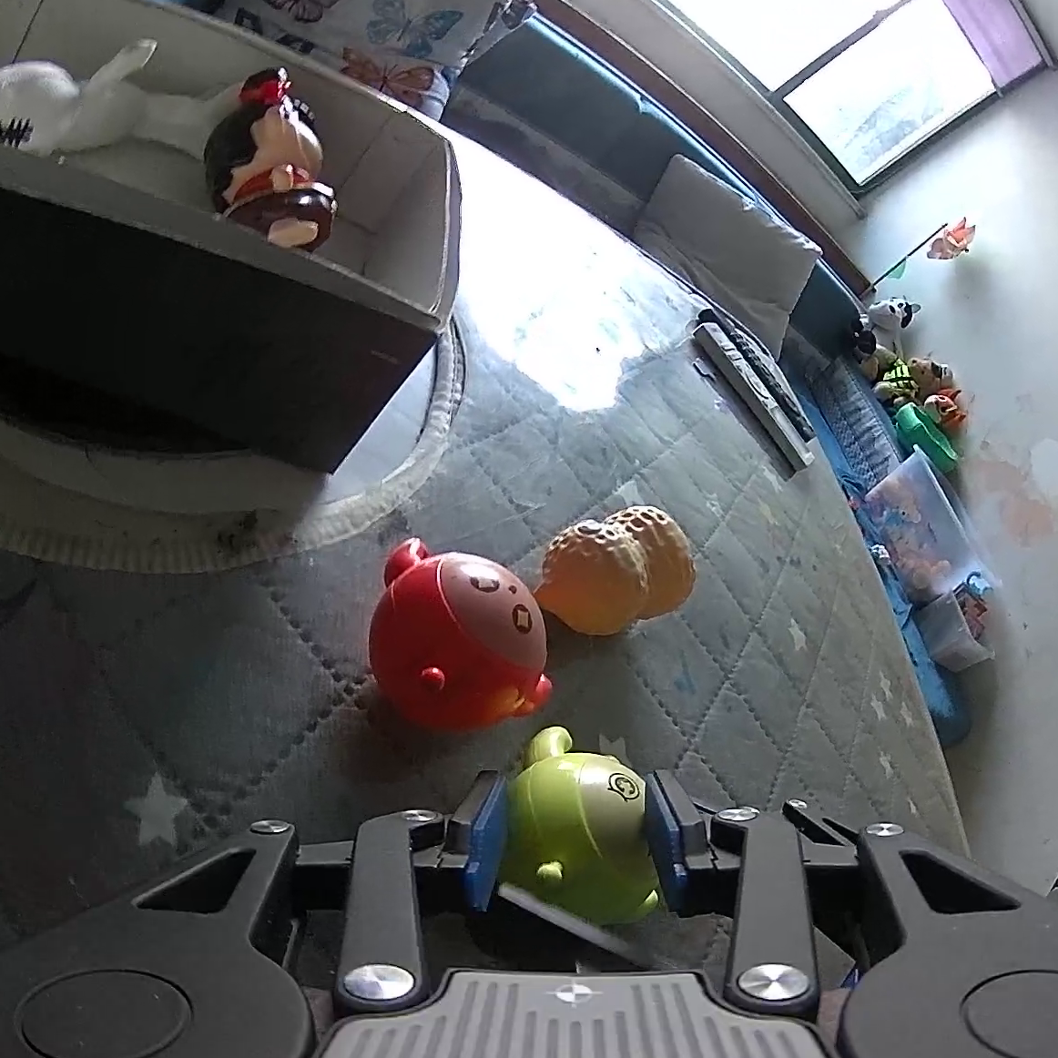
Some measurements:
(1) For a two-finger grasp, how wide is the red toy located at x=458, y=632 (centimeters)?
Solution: 4.7 centimeters
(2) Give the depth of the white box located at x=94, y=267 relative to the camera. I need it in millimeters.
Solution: 123 millimeters
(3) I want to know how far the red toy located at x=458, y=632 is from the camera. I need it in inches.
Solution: 6.5 inches
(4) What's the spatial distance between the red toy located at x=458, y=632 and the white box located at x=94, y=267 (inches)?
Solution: 5.5 inches
